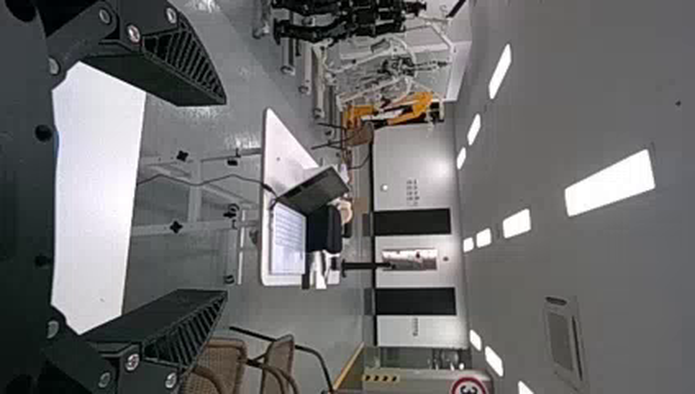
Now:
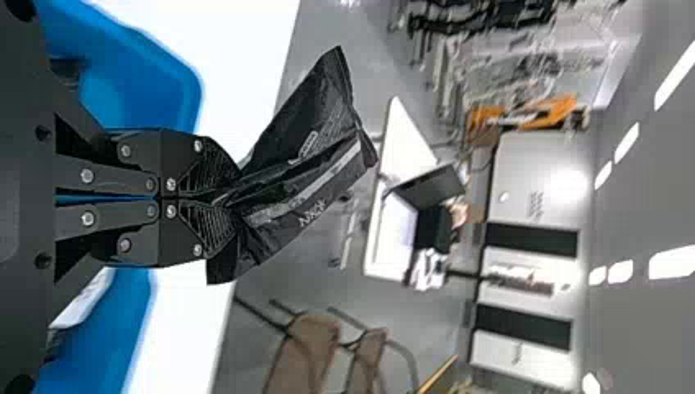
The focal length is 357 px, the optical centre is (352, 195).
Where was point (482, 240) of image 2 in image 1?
[371, 230]
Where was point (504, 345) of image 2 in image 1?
[403, 321]
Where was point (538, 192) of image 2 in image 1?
[412, 180]
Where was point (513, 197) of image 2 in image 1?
[393, 187]
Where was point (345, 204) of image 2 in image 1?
[231, 220]
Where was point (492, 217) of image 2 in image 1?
[377, 208]
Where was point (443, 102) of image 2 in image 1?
[318, 104]
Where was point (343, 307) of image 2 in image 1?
[246, 323]
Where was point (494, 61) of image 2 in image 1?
[359, 64]
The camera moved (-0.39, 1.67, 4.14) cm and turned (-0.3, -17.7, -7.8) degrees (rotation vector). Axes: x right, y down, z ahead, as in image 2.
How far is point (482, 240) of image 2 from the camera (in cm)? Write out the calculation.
Same point in image 1: (371, 230)
Lens distortion: small
With the camera's turn undone = (371, 230) rotated by (0.3, 17.7, 7.8) degrees = (481, 241)
Parallax in x = 481 - 482 = -1 px, too small to triangulate
Estimated depth ≈ 777.0 cm
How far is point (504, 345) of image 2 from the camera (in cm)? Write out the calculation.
Same point in image 1: (403, 321)
Lens distortion: small
With the camera's turn undone = (403, 321) rotated by (0.3, 17.7, 7.8) degrees = (504, 344)
Parallax in y = 344 - 345 = -1 px, too small to triangulate
Estimated depth ≈ 724.2 cm
